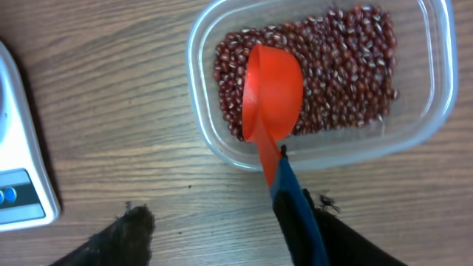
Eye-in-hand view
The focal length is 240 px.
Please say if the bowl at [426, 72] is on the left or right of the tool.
Right
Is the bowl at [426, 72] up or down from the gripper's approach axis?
Up
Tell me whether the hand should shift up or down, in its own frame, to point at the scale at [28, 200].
Down
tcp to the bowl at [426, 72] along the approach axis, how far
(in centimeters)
14.0 cm
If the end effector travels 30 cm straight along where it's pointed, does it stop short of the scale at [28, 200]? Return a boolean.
False
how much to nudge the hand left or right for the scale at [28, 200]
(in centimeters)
Left: 20.6 cm
